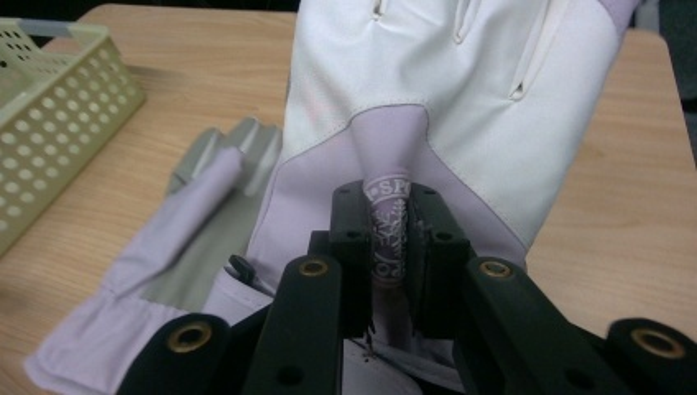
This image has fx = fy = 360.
Depth reading at point (604, 267) (centimetres)? Roughly is fine. Number only. Answer: 24
So how far is point (390, 329) from point (630, 117) (centimetres)? Roughly is fine. Number only. Answer: 35
Please verify whether the lens is less than 70 cm from point (630, 117). Answer: yep
does point (638, 89) exceed 18 cm in distance from the camera Answer: yep
